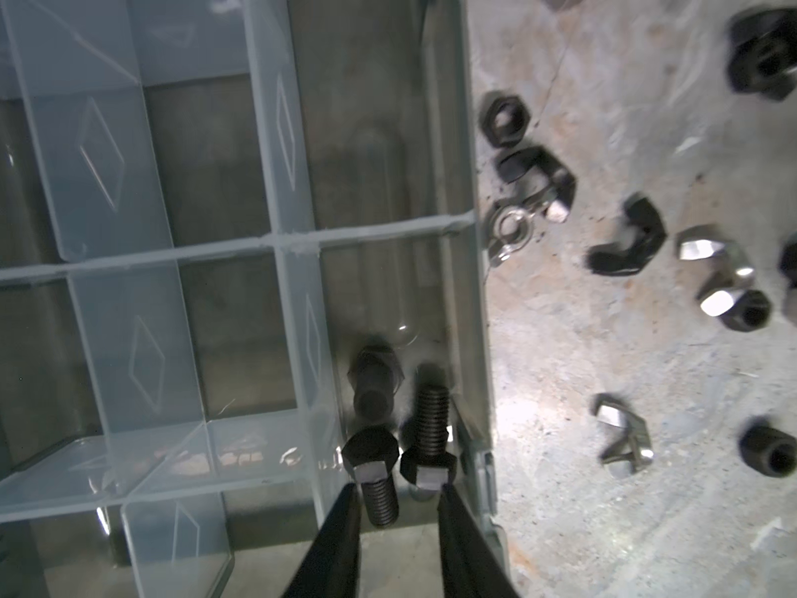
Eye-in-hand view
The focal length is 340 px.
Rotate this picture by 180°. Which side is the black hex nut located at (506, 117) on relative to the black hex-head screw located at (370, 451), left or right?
left

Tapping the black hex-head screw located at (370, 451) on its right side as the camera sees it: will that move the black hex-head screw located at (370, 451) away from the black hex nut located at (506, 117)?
yes

